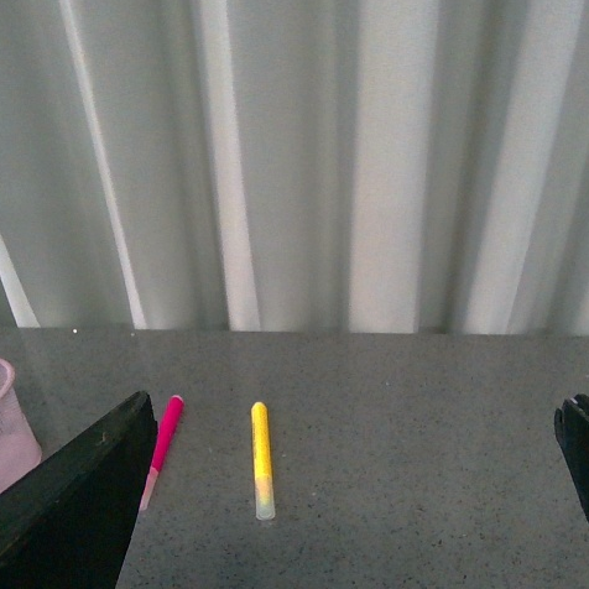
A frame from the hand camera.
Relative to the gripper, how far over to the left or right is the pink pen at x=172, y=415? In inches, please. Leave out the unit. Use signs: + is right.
-6
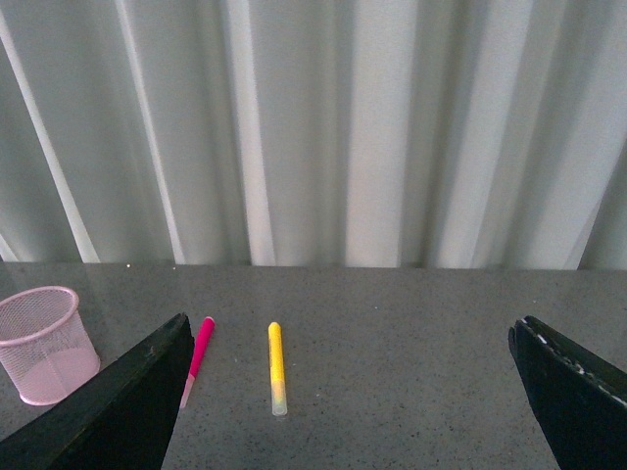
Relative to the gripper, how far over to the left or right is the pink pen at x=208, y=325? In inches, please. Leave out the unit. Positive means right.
-6
